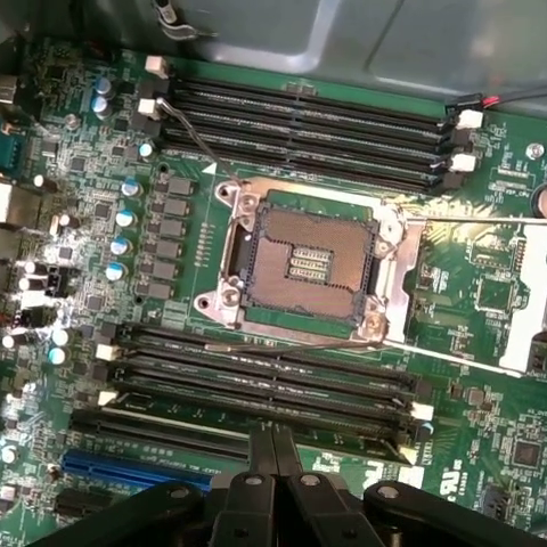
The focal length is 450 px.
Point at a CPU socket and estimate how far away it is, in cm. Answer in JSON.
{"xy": [301, 262], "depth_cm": 22.2}
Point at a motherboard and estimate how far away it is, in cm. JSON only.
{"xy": [374, 282], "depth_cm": 22.0}
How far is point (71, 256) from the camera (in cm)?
22.7
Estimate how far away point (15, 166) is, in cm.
22.3
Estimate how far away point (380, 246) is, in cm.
22.0
